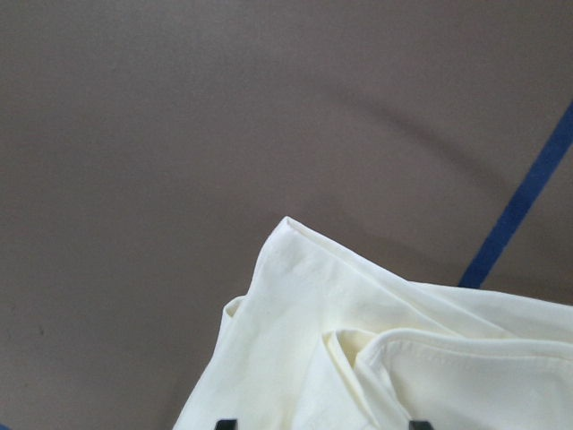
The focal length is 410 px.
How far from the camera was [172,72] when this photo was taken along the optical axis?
0.202 m

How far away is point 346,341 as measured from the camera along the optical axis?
195 mm

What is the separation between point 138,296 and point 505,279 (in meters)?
0.187

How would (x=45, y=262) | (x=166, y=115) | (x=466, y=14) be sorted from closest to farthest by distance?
(x=466, y=14), (x=166, y=115), (x=45, y=262)

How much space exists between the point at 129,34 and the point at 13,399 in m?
0.220

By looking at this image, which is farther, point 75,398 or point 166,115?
point 75,398

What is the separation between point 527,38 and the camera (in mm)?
179

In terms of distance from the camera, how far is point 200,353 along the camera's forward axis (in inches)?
8.82

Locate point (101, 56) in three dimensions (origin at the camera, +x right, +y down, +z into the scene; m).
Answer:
(-0.092, -0.078, 0.205)

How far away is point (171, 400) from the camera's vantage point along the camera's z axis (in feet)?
0.758

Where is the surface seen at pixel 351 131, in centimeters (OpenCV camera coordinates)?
(3.0, -3.9, 19.5)

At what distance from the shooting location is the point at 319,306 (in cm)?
20.0

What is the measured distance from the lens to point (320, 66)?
0.192 metres

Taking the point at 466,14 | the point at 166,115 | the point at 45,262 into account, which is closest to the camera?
the point at 466,14

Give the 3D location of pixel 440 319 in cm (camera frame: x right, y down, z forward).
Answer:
(7.1, 4.9, 19.2)

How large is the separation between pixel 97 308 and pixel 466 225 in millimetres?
198

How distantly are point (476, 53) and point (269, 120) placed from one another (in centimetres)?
9.7

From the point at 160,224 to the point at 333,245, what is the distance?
90 millimetres

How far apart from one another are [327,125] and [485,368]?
0.442ft

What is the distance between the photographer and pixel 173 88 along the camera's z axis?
203 mm

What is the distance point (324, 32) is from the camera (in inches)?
7.47

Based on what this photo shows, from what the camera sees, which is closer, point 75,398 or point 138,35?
point 138,35

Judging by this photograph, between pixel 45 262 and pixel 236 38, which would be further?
pixel 45 262
